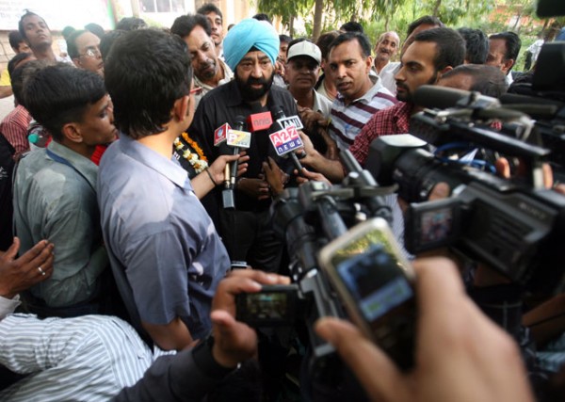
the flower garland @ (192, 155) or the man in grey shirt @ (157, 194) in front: man in grey shirt
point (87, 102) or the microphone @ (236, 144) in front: point (87, 102)
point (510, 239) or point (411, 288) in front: point (411, 288)
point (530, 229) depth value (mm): 527
